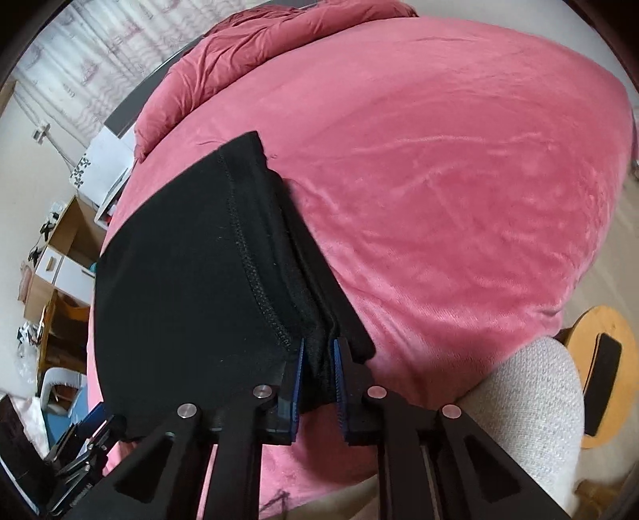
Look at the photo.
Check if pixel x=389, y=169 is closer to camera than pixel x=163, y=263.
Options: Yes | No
No
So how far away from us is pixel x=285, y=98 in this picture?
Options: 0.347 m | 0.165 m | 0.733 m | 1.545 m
0.347 m
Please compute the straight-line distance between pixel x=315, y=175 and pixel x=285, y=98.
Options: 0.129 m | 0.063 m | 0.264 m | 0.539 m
0.264 m
